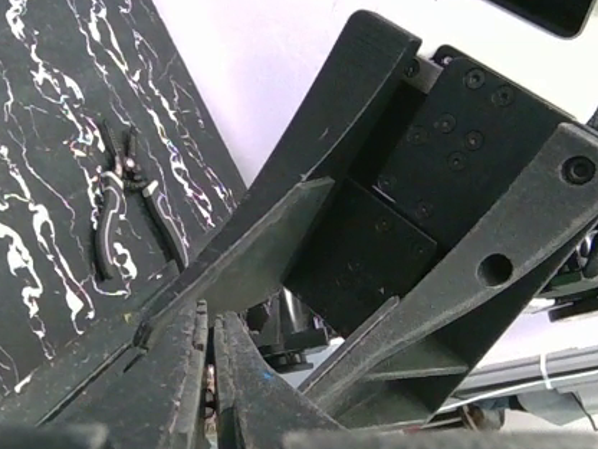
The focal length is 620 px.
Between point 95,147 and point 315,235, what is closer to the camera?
point 315,235

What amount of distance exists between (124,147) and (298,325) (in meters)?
0.25

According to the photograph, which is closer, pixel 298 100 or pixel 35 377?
pixel 35 377

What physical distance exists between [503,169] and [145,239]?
457 mm

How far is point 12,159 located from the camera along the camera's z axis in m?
0.48

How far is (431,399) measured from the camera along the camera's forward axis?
0.20m

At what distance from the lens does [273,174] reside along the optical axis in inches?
7.37

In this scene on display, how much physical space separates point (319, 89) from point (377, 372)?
86 mm

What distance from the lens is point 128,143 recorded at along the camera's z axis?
2.007 ft

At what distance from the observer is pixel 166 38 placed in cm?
74.9

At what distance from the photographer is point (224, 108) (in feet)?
2.61

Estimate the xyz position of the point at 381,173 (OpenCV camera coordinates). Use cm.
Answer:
(2.6, -1.6, 20.8)

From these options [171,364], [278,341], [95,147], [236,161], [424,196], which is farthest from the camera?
[236,161]

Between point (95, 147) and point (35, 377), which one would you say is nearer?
point (35, 377)

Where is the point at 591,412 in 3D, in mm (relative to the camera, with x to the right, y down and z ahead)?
(351, 228, 790)

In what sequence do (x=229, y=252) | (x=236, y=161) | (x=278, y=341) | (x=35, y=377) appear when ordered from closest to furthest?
1. (x=229, y=252)
2. (x=35, y=377)
3. (x=278, y=341)
4. (x=236, y=161)

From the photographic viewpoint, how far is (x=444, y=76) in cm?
19.5

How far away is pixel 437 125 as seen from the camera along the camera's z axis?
0.649 feet

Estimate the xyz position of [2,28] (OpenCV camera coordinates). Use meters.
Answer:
(-0.258, -0.172, 0.517)

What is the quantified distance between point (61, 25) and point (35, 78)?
0.08 m

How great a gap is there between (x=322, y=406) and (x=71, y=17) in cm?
56.7

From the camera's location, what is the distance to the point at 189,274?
6.77 inches
